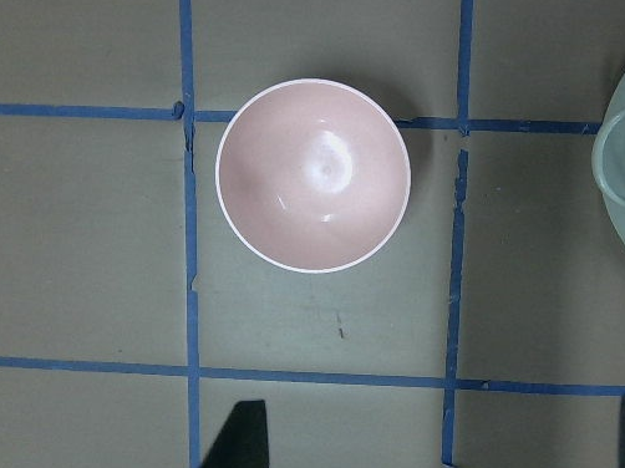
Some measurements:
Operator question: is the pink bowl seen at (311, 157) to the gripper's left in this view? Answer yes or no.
yes

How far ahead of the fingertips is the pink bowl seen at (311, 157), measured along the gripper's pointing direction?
Roughly 13.6 in.

